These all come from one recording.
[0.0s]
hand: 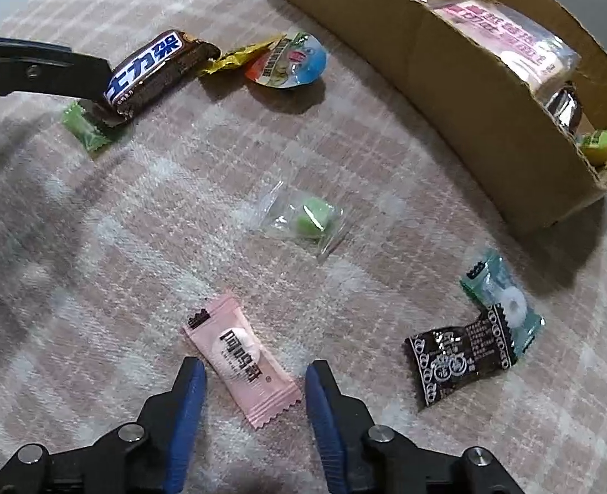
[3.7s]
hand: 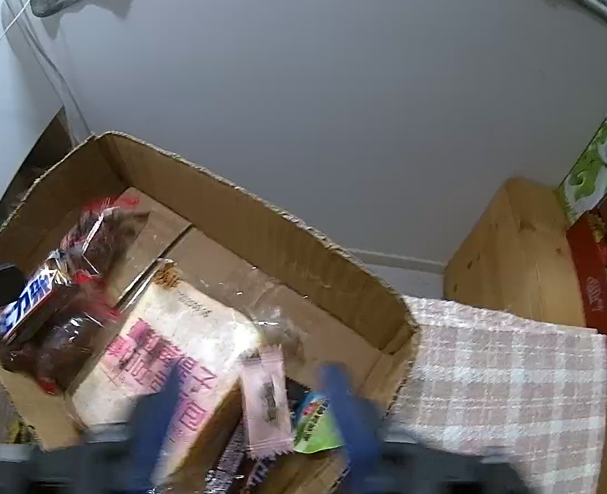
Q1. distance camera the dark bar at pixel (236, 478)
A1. It's about 13.3 cm away.

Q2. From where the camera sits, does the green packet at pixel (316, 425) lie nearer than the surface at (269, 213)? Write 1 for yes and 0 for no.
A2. 1

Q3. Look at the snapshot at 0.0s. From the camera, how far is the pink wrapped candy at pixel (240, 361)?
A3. Close to 11.8 cm.

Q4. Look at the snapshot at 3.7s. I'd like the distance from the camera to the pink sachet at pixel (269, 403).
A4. It's roughly 14.1 cm from the lens.

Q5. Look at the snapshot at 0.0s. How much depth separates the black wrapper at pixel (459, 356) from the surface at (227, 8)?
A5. Approximately 7.5 cm.

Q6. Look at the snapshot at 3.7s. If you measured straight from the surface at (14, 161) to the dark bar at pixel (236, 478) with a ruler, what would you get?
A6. ~67.7 cm

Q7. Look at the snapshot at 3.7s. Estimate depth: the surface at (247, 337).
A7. Approximately 16.4 cm.

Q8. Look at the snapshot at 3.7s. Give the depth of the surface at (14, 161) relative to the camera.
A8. Estimated at 46.6 cm.

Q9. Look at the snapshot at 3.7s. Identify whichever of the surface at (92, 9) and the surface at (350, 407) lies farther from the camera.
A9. The surface at (92, 9) is further.

